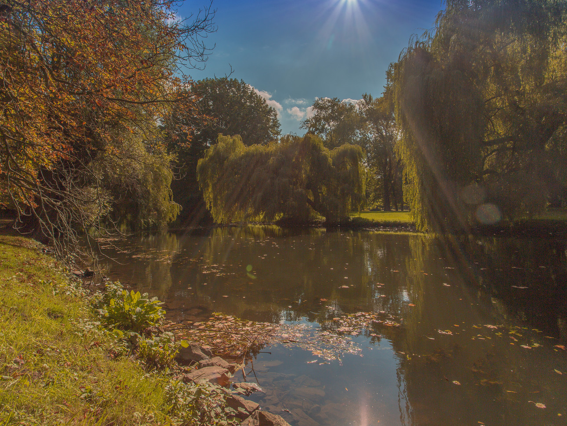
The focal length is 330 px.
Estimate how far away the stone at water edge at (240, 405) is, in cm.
281.1
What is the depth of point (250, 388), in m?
3.40
